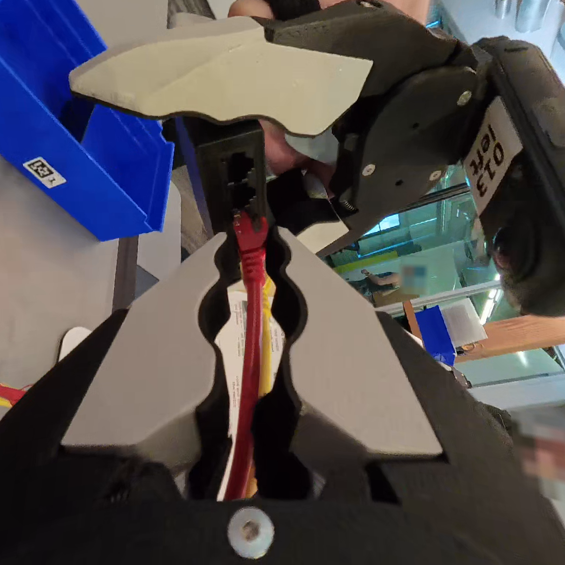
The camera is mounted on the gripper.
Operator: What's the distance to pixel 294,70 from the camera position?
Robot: ~11.5 centimeters
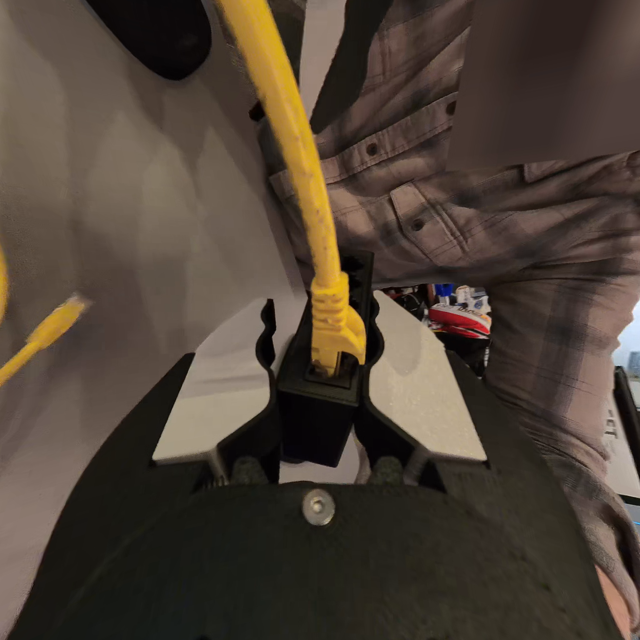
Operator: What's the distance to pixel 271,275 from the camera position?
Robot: ~37.6 centimeters
